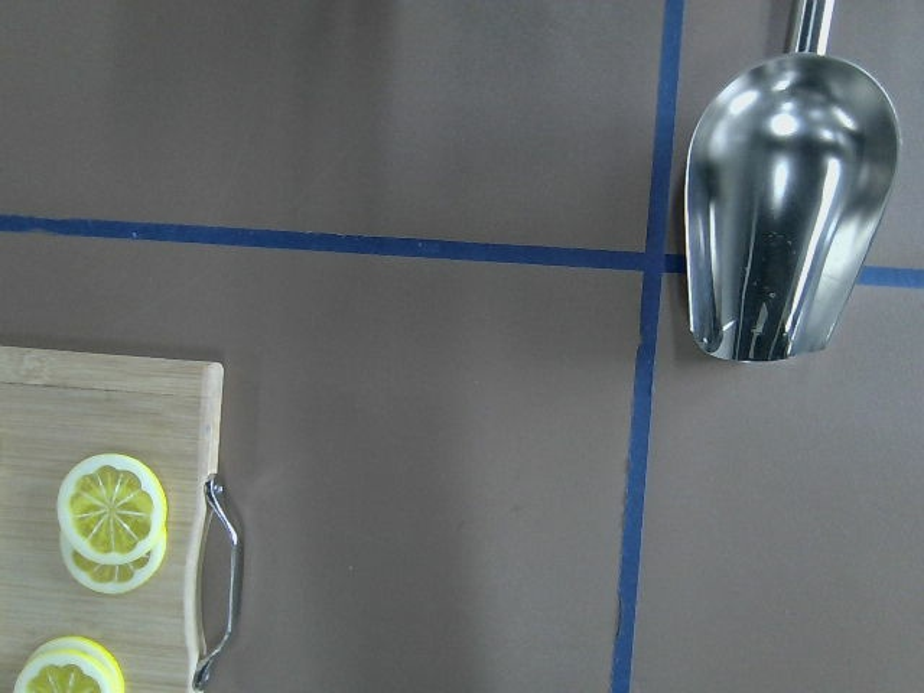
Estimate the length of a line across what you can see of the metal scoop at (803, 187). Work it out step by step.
Physical span ≈ 9.7 cm
Edges: (688, 156), (884, 210)
Span in the image = √((884 − 688)² + (210 − 156)²) = 203 px
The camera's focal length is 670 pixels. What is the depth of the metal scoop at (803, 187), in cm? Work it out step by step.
Depth = focal length × physical span / span in the image = 670 × 9.7 / 203 = 32.0 cm
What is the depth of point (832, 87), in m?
0.316
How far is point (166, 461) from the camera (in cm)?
36.1
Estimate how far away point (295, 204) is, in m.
0.373
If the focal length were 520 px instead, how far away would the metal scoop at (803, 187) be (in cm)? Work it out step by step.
Depth = focal length × physical span / span in the image = 520 × 9.7 / 203 = 24.8 cm
